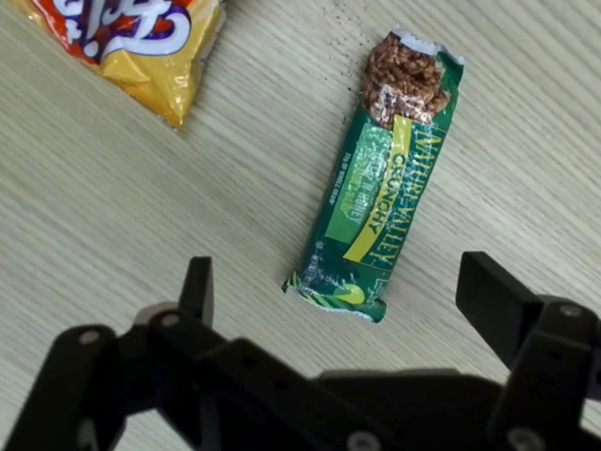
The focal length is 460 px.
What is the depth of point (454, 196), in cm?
22.1
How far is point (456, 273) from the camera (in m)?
0.23
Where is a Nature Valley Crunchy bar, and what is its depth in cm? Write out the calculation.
Location: (377, 182)
Opposite edges: (330, 309), (430, 42)
Size in the image = sqrt((430 - 330)^2 + (309 - 42)^2) = 285 px
Actual size: about 12.3 cm
Depth = focal length * actual size / size in the image = 460 * 12.3 / 285 = 19.9 cm
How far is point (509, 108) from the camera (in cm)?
21.0
